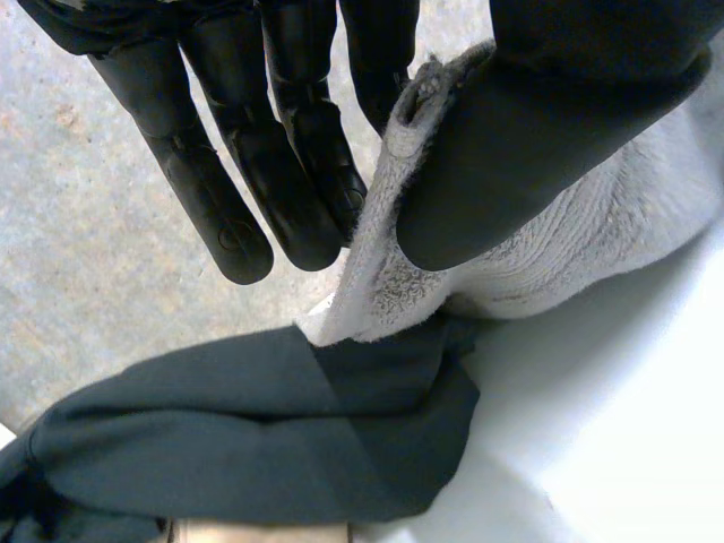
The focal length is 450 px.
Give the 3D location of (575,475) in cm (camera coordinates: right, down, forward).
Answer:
(10.9, 10.3, 22.7)

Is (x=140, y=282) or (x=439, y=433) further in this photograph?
(x=140, y=282)

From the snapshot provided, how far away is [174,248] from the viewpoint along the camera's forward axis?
0.632m

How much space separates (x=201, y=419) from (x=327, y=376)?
0.073m

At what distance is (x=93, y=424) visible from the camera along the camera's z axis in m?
0.249

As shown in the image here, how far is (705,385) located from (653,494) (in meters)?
0.070

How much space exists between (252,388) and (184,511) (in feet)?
0.231

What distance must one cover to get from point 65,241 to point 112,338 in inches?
5.81

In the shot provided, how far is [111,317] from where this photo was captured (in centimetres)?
62.3

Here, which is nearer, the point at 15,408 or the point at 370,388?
the point at 370,388

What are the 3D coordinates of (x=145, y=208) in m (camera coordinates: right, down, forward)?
(-0.301, -0.092, 0.611)

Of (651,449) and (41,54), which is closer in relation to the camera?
(651,449)

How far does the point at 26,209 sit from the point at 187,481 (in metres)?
0.526

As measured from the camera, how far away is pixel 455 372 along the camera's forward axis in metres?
0.290

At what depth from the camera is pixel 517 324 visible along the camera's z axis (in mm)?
336

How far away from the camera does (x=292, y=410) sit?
0.806 feet

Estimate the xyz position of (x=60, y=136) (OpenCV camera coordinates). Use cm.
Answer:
(-39.1, -18.0, 56.9)

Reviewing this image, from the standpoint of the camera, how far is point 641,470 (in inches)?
8.45

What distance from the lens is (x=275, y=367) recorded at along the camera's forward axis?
0.252m

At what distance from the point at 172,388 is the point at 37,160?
0.494 m

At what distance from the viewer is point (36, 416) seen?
2.031 ft
